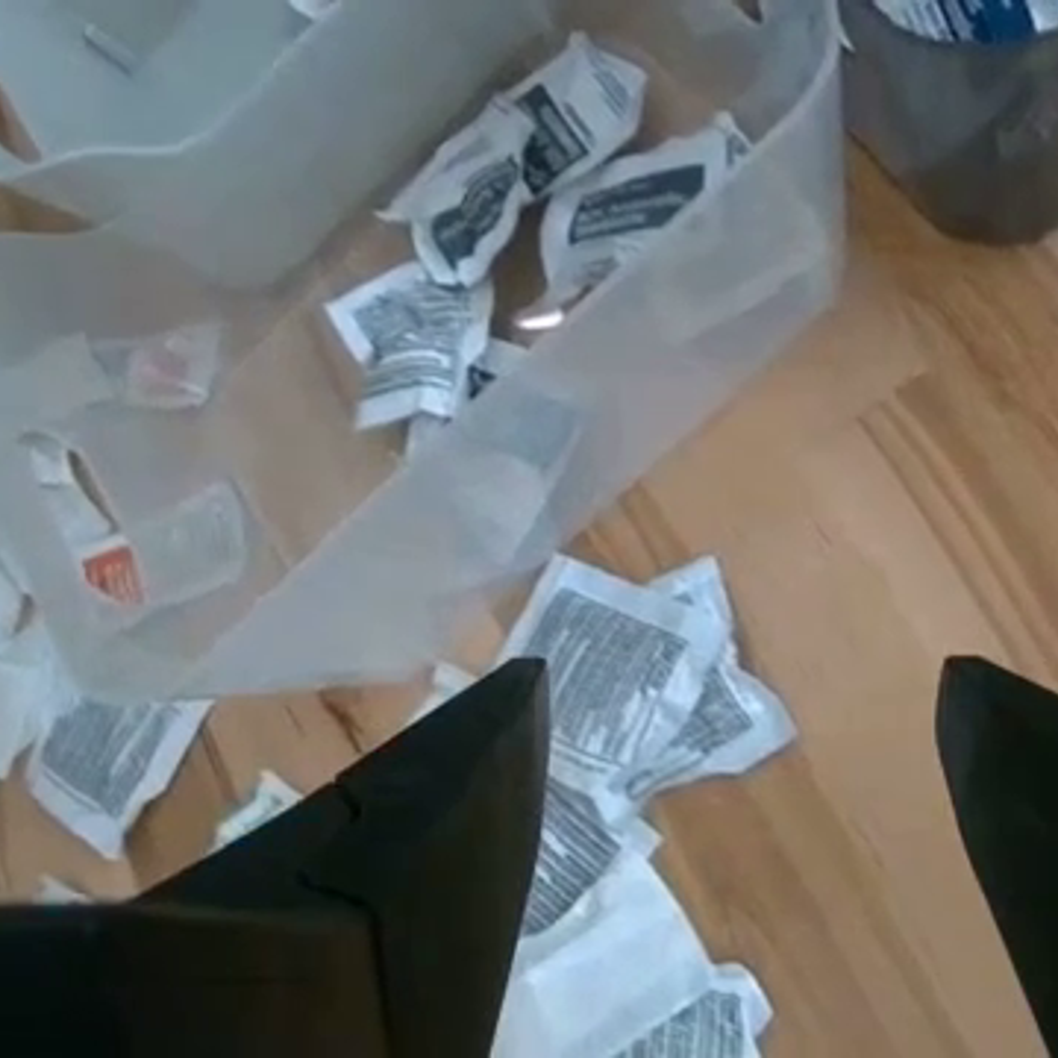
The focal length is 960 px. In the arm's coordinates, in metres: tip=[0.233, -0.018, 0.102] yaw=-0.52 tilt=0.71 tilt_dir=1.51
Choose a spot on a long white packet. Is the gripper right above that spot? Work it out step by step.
Long white packet: pixel (627, 645)
Going straight down, the gripper lands at: (901, 739)
Offset right in the picture ~ -0.060 m
Offset up in the picture ~ 0.023 m
Picture right, in the arm's axes = (cos(yaw), sin(yaw)) = (cos(-0.52), sin(-0.52)) = (0.868, -0.497)
Picture up, in the arm's axes = (-sin(yaw), cos(yaw)) = (0.497, 0.868)
Move = offset right * picture right + offset up * picture up = -0.060 * (0.868, -0.497) + 0.023 * (0.497, 0.868) = (-0.041, 0.050) m
Goal = tip + move = (0.233, -0.018) + (-0.041, 0.050) = (0.192, 0.032) m
Length of the move = sqrt((-0.041)**2 + 0.050**2) = 0.065 m
Lined up (within 0.02 m)? 0.065 >= 0.02, so no
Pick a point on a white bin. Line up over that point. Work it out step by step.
White bin: pixel (360, 542)
Going straight down, the gripper lands at: (901, 739)
Offset right in the picture ~ -0.085 m
Offset up in the picture ~ 0.034 m
Picture right, in the arm's axes = (cos(yaw), sin(yaw)) = (cos(-0.52), sin(-0.52)) = (0.868, -0.497)
Picture up, in the arm's axes = (-sin(yaw), cos(yaw)) = (0.497, 0.868)
Move = offset right * picture right + offset up * picture up = -0.085 * (0.868, -0.497) + 0.034 * (0.497, 0.868) = (-0.057, 0.072) m
Goal = tip + move = (0.233, -0.018) + (-0.057, 0.072) = (0.176, 0.054) m
Length of the move = sqrt((-0.057)**2 + 0.072**2) = 0.092 m
Lined up to begin with (within 0.02 m)? 0.092 >= 0.02, so no
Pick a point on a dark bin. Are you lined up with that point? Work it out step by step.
Dark bin: pixel (1006, 127)
Going straight down, the gripper lands at: (901, 739)
Offset right in the picture ~ 0.035 m
Offset up in the picture ~ 0.111 m
Picture right, in the arm's axes = (cos(yaw), sin(yaw)) = (cos(-0.52), sin(-0.52)) = (0.868, -0.497)
Picture up, in the arm's axes = (-sin(yaw), cos(yaw)) = (0.497, 0.868)
Move = offset right * picture right + offset up * picture up = 0.035 * (0.868, -0.497) + 0.111 * (0.497, 0.868) = (0.086, 0.079) m
Goal = tip + move = (0.233, -0.018) + (0.086, 0.079) = (0.319, 0.061) m
Length of the move = sqrt(0.086**2 + 0.079**2) = 0.117 m
Lined up (within 0.02 m)? 0.117 >= 0.02, so no
